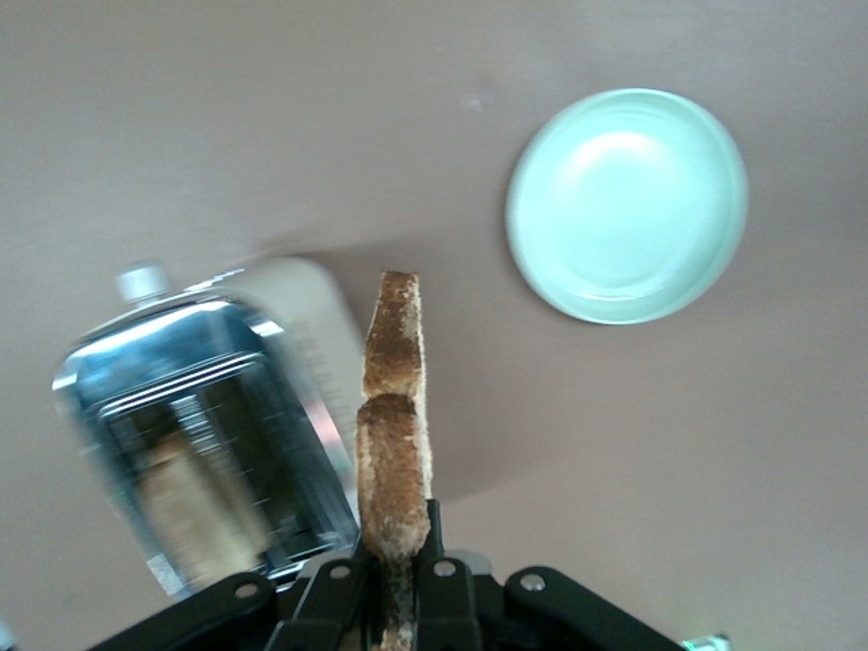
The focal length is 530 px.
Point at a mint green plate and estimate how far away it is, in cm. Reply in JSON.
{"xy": [628, 202], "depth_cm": 46.7}
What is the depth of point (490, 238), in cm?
48.1
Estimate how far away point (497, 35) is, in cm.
43.7
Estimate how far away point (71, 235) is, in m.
0.47
